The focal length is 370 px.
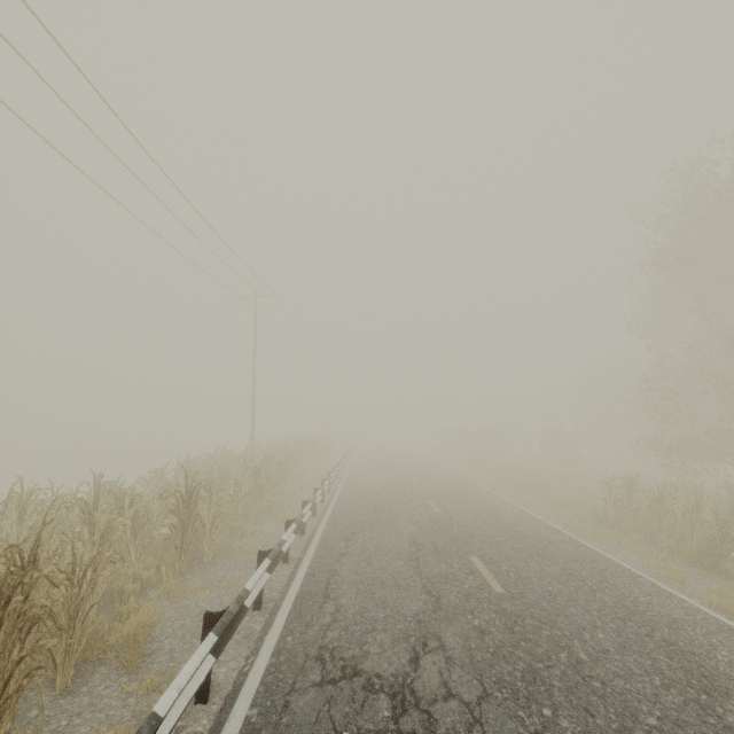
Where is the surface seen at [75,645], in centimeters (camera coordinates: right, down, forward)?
(-336, 321, 423)

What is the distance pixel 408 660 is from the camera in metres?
4.52

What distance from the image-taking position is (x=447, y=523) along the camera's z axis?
428 inches

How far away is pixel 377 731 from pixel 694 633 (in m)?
5.27

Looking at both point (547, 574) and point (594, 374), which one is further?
point (594, 374)

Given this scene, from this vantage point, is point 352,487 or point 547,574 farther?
point 352,487

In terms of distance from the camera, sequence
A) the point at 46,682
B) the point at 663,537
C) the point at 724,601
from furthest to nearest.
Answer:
1. the point at 663,537
2. the point at 724,601
3. the point at 46,682

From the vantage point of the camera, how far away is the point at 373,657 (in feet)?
15.0

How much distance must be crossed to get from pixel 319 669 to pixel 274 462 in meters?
9.86

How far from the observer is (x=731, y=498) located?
12039mm

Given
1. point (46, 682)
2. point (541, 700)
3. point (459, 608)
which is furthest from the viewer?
point (459, 608)

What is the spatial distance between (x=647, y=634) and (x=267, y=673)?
5368mm

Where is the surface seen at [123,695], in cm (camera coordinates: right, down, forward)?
(-271, 365, 408)

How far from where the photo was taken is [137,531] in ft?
26.0

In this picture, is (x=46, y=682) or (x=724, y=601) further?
(x=724, y=601)

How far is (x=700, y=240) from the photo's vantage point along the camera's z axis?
61.3ft

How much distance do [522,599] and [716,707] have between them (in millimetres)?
2552

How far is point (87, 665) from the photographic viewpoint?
4.53m

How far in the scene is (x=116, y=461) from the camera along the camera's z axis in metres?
27.1

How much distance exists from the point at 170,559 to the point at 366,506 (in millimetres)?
6745
